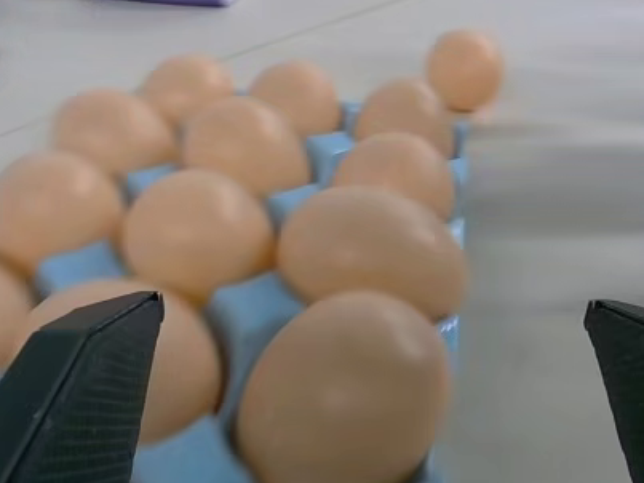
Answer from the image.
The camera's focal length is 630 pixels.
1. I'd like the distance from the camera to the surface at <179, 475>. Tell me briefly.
The estimated depth of the surface at <179, 475> from the camera is 4.6 inches.
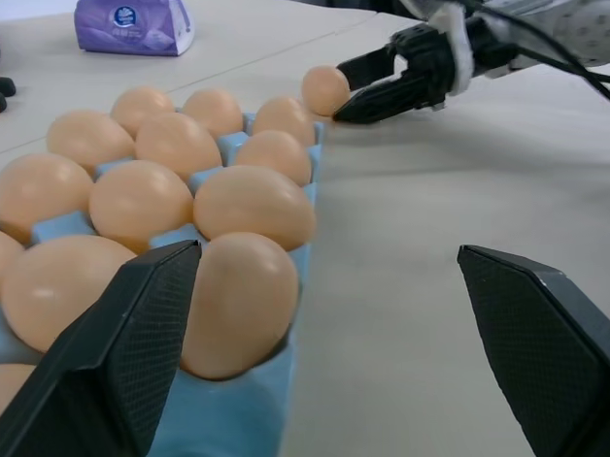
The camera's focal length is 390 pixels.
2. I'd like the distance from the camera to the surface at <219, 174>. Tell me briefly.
The estimated depth of the surface at <219, 174> from the camera is 6.3 inches.
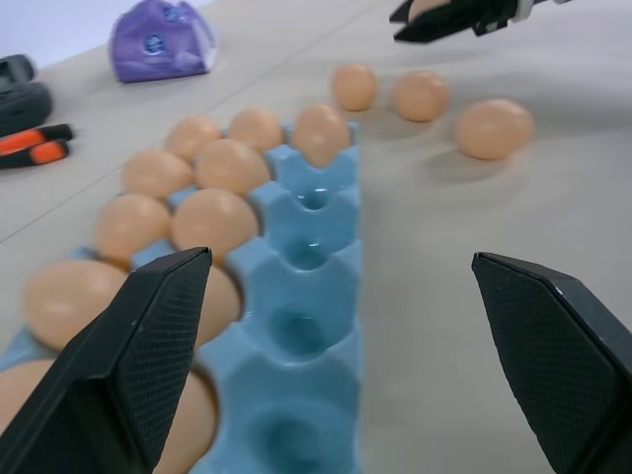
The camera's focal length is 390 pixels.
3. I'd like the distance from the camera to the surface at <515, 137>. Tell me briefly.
The estimated depth of the surface at <515, 137> from the camera is 10.0 inches.
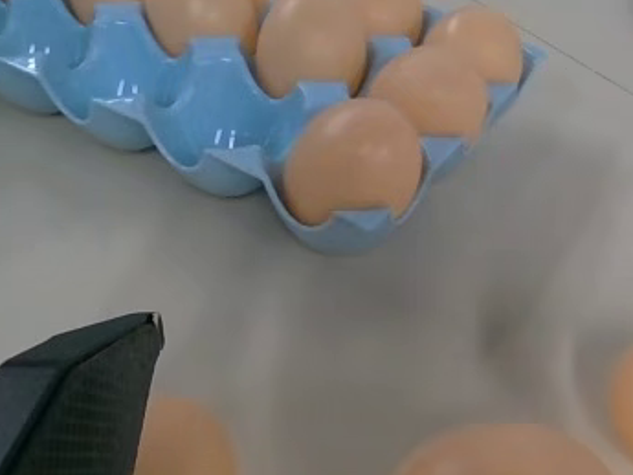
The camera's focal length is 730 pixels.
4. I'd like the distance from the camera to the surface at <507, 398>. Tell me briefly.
The estimated depth of the surface at <507, 398> from the camera is 7.8 inches.
